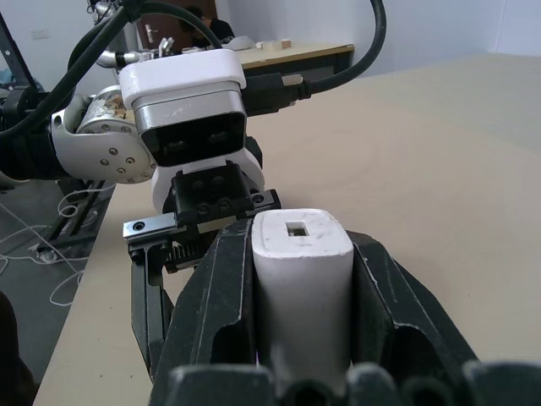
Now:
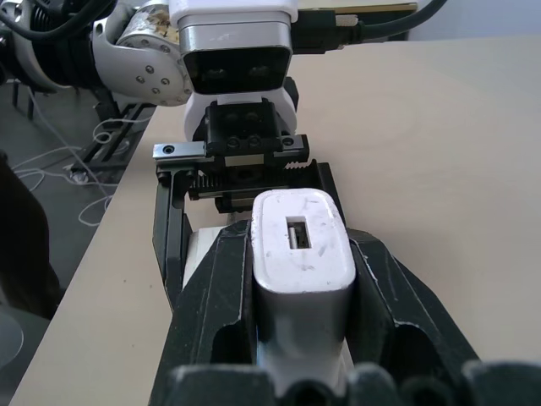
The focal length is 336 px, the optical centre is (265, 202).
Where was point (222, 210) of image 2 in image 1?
hidden
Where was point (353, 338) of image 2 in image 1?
on the gripper
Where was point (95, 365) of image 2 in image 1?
out of view
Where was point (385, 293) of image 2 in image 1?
on the gripper
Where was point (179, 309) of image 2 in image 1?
on the gripper
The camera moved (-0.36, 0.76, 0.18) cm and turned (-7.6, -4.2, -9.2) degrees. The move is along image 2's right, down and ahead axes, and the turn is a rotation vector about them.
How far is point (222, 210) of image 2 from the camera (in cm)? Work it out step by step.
Match in image 1: hidden, so can't triangulate
Depth ≈ 17.6 cm
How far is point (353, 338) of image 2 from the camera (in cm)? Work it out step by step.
Match in image 1: it moves with the camera, so can't triangulate
Depth ≈ 7.5 cm
